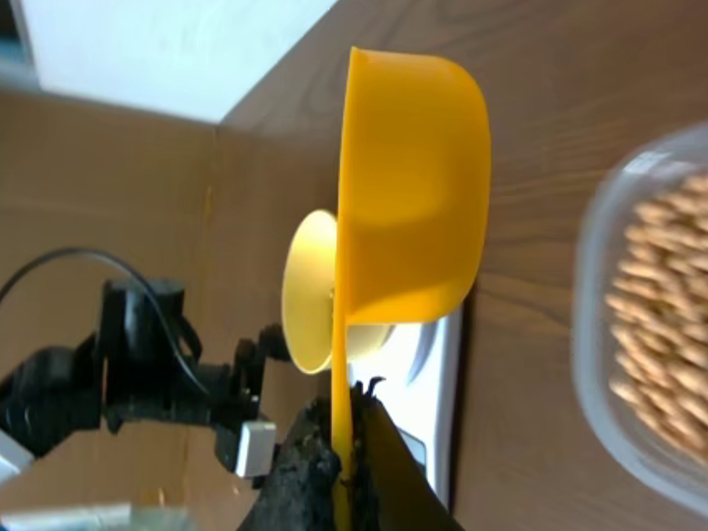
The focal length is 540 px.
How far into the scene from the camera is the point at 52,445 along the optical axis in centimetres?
42.8

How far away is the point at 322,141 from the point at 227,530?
598 mm

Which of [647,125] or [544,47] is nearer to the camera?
[647,125]

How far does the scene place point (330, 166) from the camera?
0.593m

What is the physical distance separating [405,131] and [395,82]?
0.012m

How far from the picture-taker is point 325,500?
68 mm

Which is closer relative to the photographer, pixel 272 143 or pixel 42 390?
pixel 42 390

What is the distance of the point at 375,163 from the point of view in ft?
0.324

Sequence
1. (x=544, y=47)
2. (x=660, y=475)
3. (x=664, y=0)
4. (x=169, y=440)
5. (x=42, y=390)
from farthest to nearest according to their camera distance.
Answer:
(x=169, y=440) → (x=42, y=390) → (x=544, y=47) → (x=664, y=0) → (x=660, y=475)

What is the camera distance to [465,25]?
40.0 centimetres

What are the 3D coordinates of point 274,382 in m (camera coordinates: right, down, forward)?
(-0.104, 0.151, 0.694)

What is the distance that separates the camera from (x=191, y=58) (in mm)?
835

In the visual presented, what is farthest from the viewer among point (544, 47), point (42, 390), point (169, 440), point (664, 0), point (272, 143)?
point (169, 440)

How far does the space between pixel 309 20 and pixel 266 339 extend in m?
0.440

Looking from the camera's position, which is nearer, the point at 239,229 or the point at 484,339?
the point at 484,339

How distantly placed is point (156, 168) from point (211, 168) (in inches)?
4.53

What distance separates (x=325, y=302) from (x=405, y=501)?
0.388m

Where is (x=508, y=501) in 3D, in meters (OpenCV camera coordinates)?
(0.091, 0.140, 0.327)

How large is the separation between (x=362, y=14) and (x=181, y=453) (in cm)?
94.9

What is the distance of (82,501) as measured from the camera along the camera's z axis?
1.047 metres

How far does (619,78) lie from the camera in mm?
281

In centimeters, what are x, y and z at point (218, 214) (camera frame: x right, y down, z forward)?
(-27.4, -10.2, 106.6)

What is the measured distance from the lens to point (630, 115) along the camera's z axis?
27.4 centimetres
